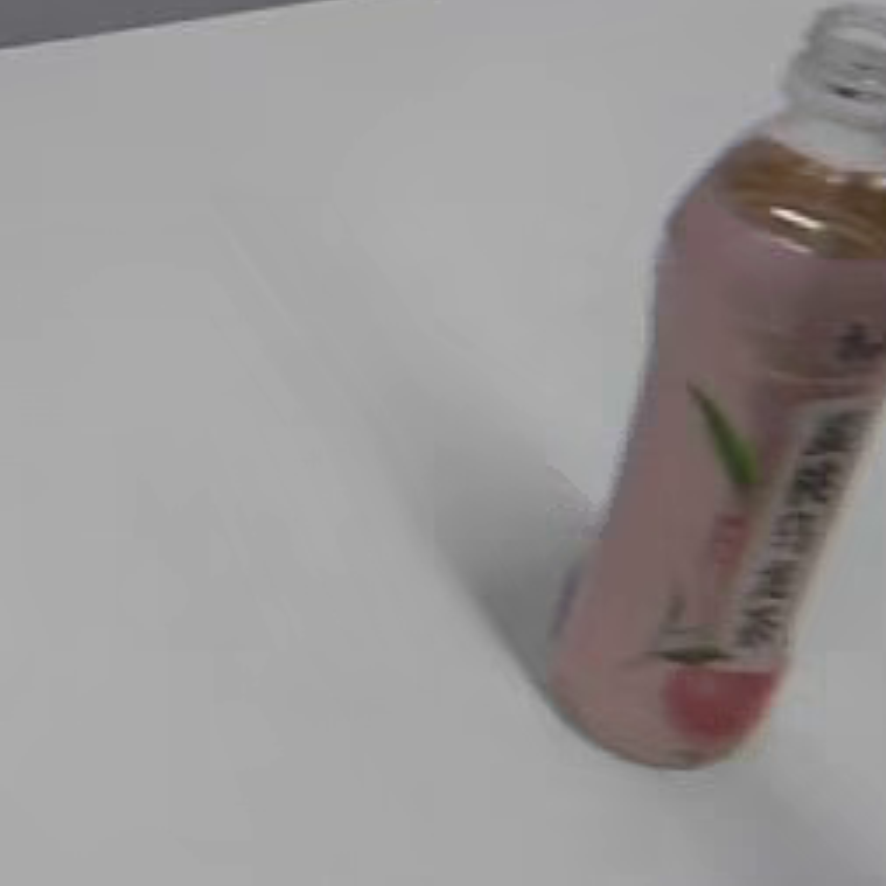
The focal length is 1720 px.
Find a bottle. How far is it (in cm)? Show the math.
Location: (796, 253)
Endpoints: (654, 354), (873, 417)
Size in pixels = √((873 - 654)² + (417 - 354)²) = 228 px
Actual size ≈ 5.2 cm
Depth = focal length · actual size / size in pixels = 1720 · 5.2 / 228 = 39.2 cm
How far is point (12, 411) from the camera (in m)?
0.577
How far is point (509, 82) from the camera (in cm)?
76.9
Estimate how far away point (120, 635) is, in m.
0.507
